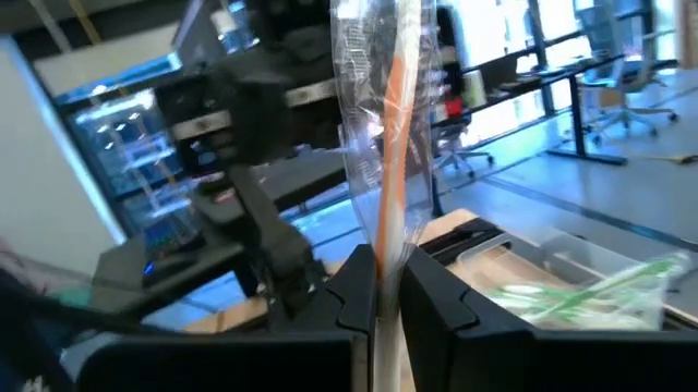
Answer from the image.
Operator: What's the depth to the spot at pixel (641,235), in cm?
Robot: Depth: 186.4 cm.
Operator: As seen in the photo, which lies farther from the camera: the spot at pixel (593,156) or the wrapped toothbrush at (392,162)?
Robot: The spot at pixel (593,156) is the farther one.
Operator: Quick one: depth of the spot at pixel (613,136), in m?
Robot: I'd estimate 3.204 m.
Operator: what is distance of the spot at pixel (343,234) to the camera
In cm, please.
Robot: Roughly 321.7 cm.
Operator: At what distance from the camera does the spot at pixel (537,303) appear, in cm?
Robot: About 44.1 cm from the camera.
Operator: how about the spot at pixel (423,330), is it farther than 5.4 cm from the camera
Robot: Yes.
